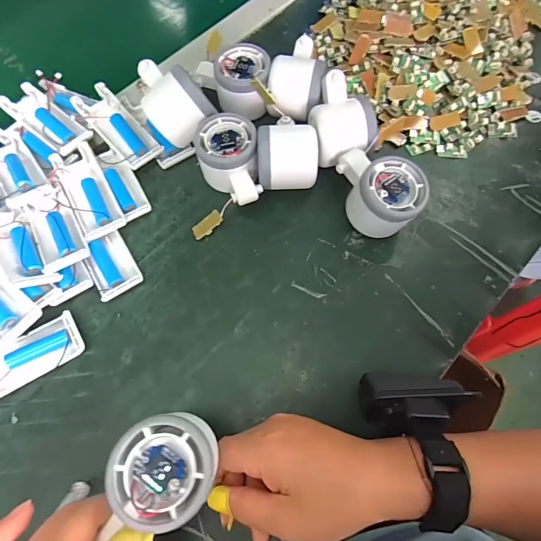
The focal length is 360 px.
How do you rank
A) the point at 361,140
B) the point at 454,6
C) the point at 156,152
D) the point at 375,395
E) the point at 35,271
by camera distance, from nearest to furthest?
the point at 375,395 < the point at 35,271 < the point at 361,140 < the point at 156,152 < the point at 454,6

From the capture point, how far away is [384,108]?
0.392m

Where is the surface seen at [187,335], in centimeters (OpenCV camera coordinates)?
(-7.3, 5.7, 31.4)

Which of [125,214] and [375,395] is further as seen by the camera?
[125,214]

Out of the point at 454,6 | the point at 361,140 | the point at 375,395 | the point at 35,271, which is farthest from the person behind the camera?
the point at 454,6

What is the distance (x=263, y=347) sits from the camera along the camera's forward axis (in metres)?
0.313

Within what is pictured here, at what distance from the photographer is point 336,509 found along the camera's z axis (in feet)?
0.701

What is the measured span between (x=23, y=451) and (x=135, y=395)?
0.094m

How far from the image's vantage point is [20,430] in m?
0.289

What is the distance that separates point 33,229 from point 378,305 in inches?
12.75

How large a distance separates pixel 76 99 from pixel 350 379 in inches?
15.14

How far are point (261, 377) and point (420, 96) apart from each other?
338 millimetres

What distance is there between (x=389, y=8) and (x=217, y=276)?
37.4 cm

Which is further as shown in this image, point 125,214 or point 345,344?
point 125,214

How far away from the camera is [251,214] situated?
1.180 ft

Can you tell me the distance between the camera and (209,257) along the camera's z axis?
0.345 m

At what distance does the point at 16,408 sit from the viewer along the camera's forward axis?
298 mm

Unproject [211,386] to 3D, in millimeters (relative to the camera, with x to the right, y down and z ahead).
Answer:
(-50, 98, 302)

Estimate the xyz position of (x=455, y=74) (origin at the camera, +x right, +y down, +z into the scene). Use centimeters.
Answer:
(20.2, -21.4, 39.1)

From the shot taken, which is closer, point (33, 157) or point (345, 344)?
point (345, 344)

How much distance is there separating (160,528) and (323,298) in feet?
0.677

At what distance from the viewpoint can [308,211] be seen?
0.355 meters

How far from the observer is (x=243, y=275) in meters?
0.337
